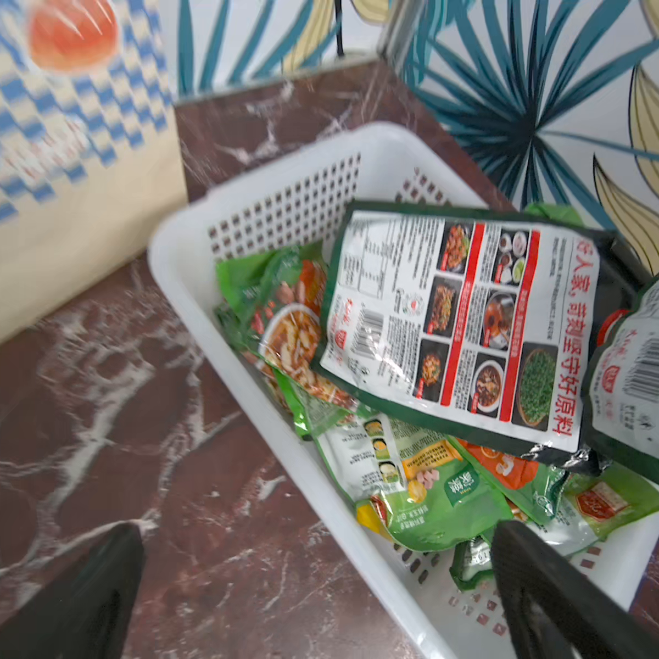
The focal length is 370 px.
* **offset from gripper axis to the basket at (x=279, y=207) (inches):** left: 1.2 and up: 1.3
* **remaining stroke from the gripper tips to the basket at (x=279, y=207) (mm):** 254
